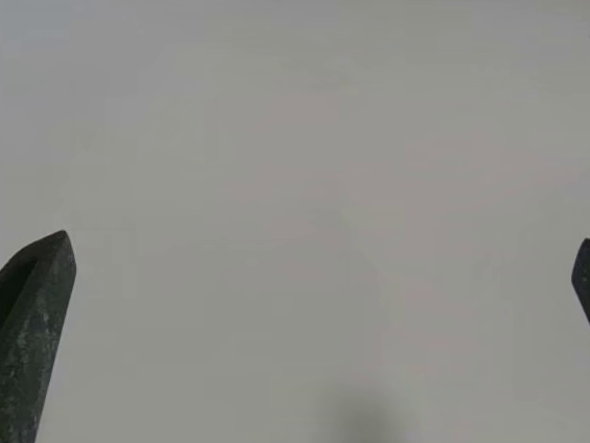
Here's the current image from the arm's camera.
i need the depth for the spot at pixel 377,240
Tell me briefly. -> I'd estimate 9.4 inches.
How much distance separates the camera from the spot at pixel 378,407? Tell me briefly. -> The depth is 7.4 inches.
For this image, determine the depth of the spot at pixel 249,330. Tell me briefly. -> The depth is 8.3 inches.
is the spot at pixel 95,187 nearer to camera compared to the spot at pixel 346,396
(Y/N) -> N
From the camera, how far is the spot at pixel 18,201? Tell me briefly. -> 10.4 inches.
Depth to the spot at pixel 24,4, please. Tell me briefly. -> It's about 15.5 inches away.
